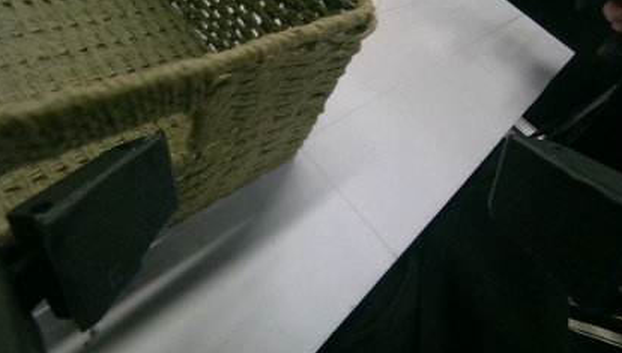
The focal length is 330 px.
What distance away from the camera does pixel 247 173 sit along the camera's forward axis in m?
0.188

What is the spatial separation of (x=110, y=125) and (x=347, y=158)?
18.3cm

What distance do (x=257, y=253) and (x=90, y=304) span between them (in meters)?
0.127

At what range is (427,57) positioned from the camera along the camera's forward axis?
369 millimetres

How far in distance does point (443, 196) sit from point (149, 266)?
0.216 m

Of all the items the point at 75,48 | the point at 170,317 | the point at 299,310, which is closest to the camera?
the point at 170,317

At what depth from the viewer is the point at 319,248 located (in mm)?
200

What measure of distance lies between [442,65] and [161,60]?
0.980ft

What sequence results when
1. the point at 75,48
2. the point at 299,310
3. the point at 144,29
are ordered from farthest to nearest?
1. the point at 144,29
2. the point at 75,48
3. the point at 299,310

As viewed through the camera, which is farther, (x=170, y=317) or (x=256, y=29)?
(x=256, y=29)

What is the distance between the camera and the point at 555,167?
7.0 centimetres

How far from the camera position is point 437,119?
0.315m

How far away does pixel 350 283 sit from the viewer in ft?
0.645

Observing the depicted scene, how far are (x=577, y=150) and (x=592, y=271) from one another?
21.39 inches

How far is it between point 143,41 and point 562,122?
118.5 centimetres

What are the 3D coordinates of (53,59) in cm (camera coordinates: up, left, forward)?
(7.3, 15.9, 19.8)

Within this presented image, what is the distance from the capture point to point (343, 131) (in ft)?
0.852

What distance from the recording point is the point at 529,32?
0.519 metres

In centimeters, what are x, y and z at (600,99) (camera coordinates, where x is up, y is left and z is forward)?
(20.7, -78.1, 87.8)

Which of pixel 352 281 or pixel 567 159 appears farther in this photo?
pixel 352 281

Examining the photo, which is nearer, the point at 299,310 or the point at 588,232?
the point at 588,232

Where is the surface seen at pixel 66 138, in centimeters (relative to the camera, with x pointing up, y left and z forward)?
(0.9, 5.9, 7.7)

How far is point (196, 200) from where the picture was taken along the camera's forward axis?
0.554 feet
